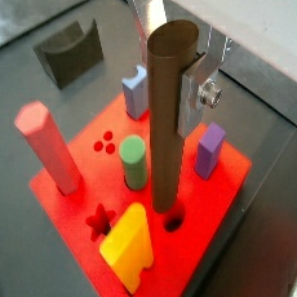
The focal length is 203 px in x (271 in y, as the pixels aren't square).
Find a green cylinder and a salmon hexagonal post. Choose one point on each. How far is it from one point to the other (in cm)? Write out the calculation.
Green cylinder: pixel (134, 163), depth ≈ 23.9 cm
Salmon hexagonal post: pixel (48, 147), depth ≈ 21.9 cm
Gap in the image plane ≈ 9.3 cm
Depth gap = 23.9 - 21.9 = 2.0 cm
Distance = √(gap in the image plane² + depth gap²) = √(9.3² + 2.0²) = 9.5 cm
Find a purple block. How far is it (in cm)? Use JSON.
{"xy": [209, 150], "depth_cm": 24.2}
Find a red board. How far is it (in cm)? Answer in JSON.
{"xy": [76, 214], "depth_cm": 26.4}
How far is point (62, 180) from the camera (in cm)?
25.7
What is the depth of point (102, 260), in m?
0.239
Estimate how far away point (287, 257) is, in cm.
15.9
